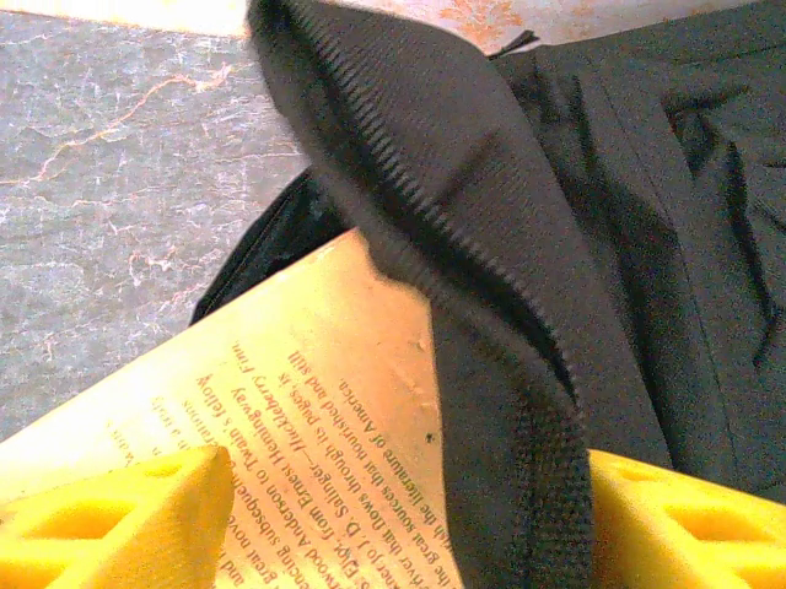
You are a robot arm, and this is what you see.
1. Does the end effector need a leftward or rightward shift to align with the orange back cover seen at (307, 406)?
left
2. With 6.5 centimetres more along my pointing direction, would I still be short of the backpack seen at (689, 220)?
yes
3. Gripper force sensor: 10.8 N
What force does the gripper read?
10.8 N
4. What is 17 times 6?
17 times 6 is 102.
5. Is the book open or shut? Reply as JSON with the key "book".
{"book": "shut"}
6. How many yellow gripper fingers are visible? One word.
Two
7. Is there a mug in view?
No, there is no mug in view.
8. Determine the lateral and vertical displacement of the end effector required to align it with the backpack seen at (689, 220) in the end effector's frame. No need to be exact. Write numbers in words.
twelve centimetres right / one centimetre up
